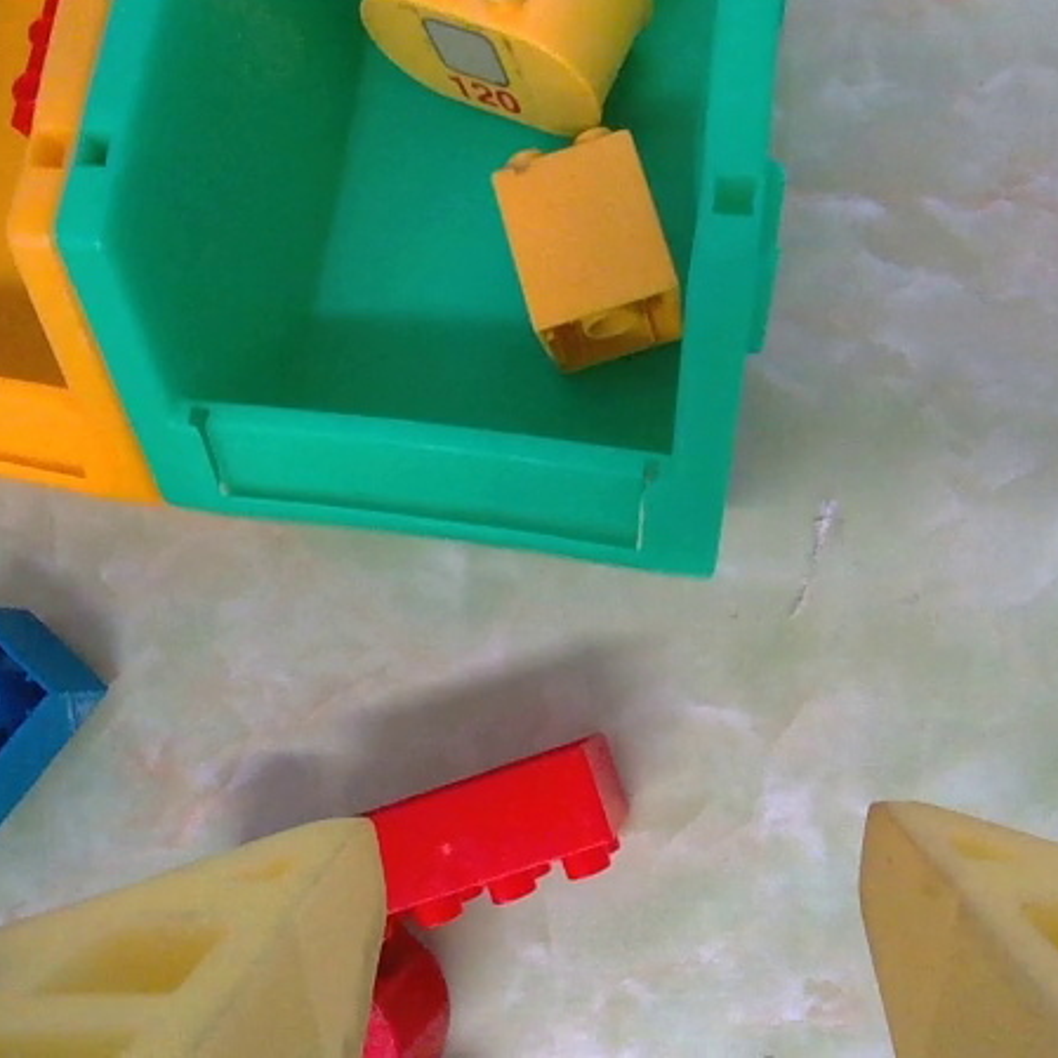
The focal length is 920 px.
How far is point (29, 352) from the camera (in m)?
0.24
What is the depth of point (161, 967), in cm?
7.2
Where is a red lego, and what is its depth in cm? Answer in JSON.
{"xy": [488, 832], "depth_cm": 17.9}
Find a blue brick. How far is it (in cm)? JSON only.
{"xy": [1, 693], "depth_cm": 20.9}
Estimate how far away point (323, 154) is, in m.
0.23
